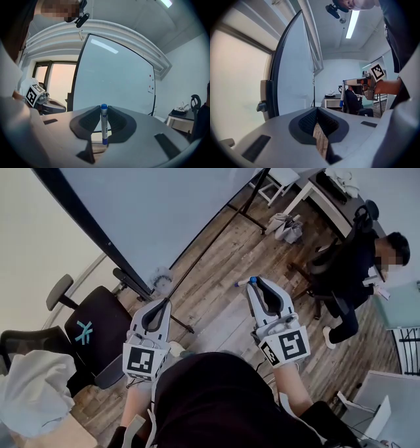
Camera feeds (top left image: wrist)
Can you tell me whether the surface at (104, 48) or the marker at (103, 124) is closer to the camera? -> the marker at (103, 124)
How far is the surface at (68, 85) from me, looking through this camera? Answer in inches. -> 42.4 inches
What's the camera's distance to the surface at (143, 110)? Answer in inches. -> 20.8 inches
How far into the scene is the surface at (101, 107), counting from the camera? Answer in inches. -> 4.0 inches
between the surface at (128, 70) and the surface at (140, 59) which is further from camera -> the surface at (140, 59)
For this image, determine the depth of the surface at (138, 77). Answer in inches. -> 20.7 inches
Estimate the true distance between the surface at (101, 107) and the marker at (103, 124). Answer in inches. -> 2.3 inches
